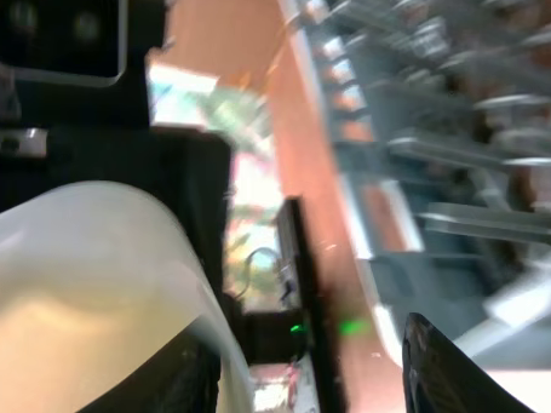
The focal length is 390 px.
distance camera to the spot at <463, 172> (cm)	26.6
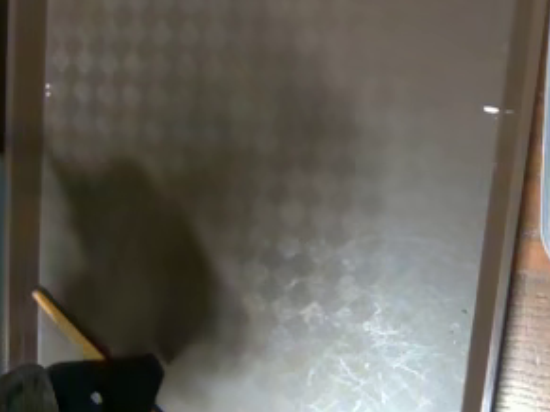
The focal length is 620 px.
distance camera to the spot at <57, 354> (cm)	40.8
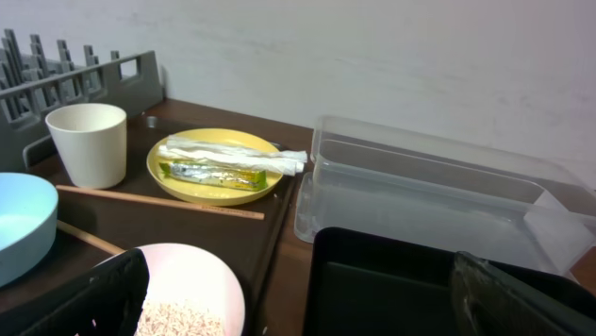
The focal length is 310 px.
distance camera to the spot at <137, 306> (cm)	9.3
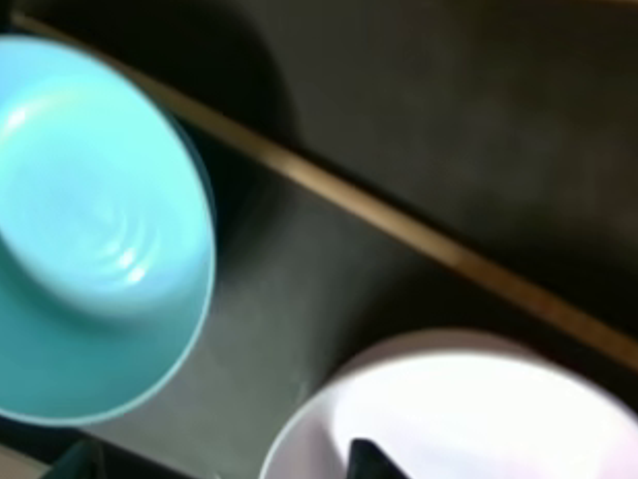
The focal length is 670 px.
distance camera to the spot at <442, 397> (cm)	23.7
